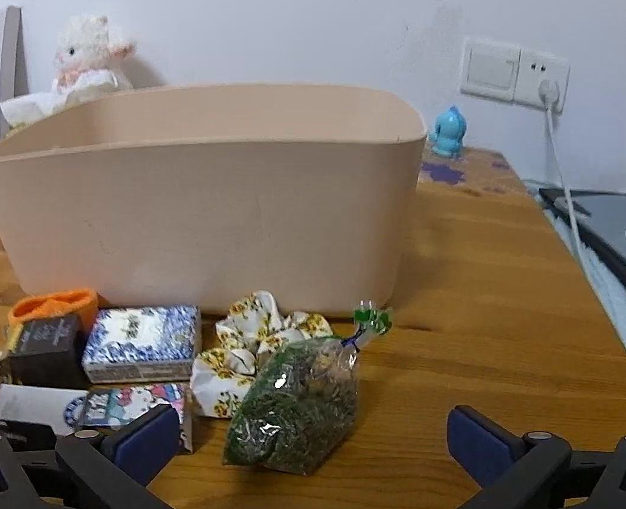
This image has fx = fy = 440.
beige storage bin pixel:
(203, 199)
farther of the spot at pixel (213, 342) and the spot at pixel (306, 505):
the spot at pixel (213, 342)
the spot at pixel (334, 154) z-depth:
207 mm
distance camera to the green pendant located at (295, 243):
can't see any green pendant
